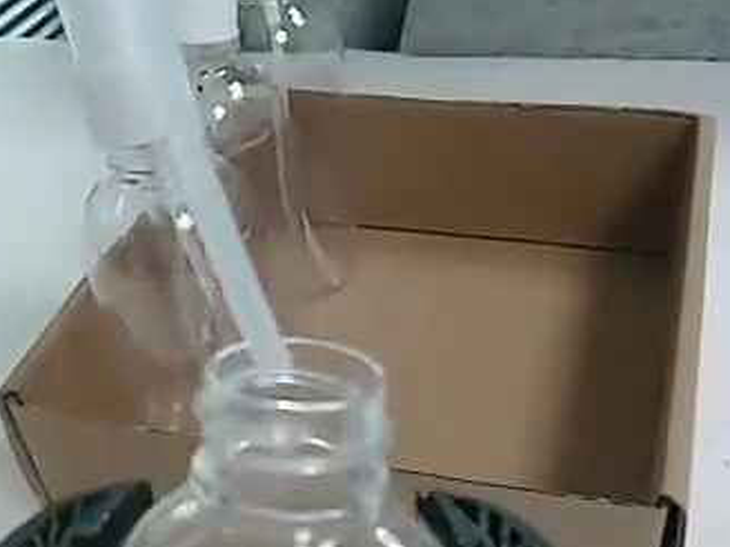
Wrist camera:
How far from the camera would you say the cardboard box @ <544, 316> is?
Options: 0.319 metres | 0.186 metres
0.319 metres
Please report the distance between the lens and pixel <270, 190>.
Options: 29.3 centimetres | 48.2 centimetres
29.3 centimetres
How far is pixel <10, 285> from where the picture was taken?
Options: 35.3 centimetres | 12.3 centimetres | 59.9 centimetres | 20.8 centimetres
35.3 centimetres
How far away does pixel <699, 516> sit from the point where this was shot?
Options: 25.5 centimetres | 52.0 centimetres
25.5 centimetres
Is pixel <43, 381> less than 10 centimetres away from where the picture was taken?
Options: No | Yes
No
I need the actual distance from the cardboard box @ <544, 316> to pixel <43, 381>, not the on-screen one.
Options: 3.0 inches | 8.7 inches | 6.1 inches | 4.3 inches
6.1 inches
